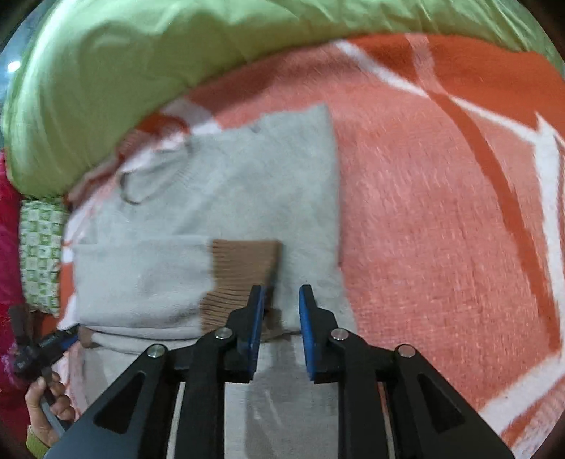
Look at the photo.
the surface at (221, 278) to the brown cuff located at (242, 275) straight line: 2.0 centimeters
farther item, the surface at (253, 270) vs the surface at (243, 184): the surface at (243, 184)
the brown cuff located at (242, 275) camera distance: 16.2 centimeters
camera depth of the surface at (136, 335): 17.5 centimeters
sensor-to-surface at (136, 157) distance: 30.2 centimeters
